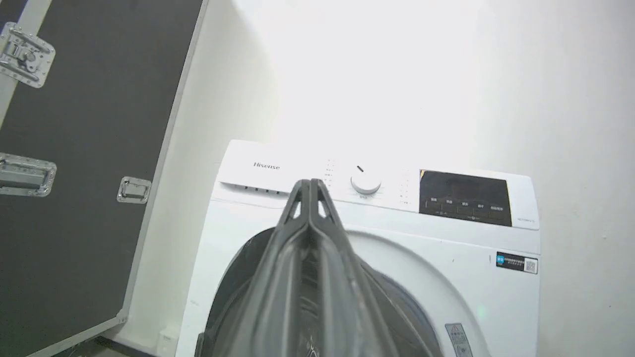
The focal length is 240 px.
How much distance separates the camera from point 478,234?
1.315 feet

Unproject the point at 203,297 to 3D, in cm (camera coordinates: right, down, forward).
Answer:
(-20.2, 22.4, 43.1)

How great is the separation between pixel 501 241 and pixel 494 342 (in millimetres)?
160

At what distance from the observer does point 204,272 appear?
442mm

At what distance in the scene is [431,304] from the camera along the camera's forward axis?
40.6cm

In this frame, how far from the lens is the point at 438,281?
40.5cm

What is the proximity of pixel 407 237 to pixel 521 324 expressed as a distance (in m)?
0.222

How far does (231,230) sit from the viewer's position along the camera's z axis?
45.0cm

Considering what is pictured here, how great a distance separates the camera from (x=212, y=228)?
0.457 metres

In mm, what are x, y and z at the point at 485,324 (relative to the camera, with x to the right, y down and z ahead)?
(274, 242, 375)

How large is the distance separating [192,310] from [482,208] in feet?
1.772

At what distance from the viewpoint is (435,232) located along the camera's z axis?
408 millimetres

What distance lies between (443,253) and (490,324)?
5.18 inches

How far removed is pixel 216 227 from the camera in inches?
17.94

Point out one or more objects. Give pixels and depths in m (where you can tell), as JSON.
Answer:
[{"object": "washing machine", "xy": [447, 247], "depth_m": 0.398}, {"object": "sticker", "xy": [516, 262], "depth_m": 0.382}, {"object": "dial", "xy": [365, 180]}, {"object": "dark display", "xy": [465, 197]}]
